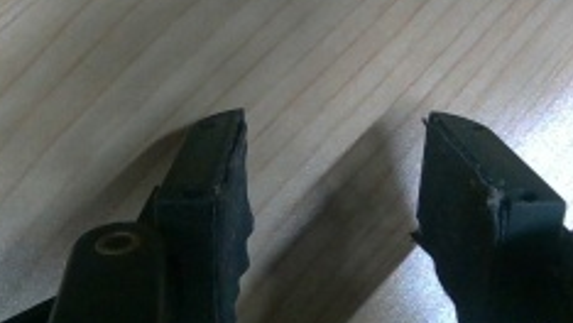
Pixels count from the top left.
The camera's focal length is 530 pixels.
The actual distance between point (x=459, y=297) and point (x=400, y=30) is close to 62 mm.
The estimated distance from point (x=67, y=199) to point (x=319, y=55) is 61 mm.
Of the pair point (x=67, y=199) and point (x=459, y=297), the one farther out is point (x=67, y=199).
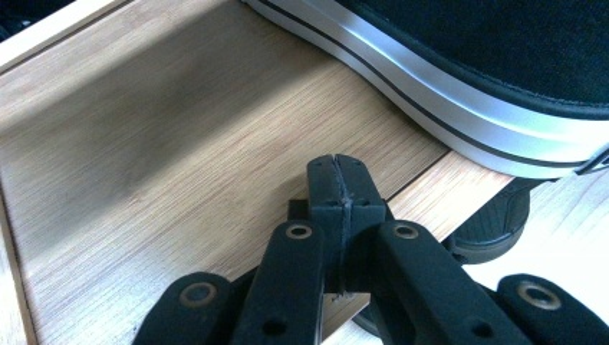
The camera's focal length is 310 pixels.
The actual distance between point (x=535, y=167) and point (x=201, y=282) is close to 103 mm.
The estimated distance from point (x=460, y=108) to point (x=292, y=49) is 86 mm.
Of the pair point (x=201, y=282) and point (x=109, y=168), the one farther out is point (x=109, y=168).
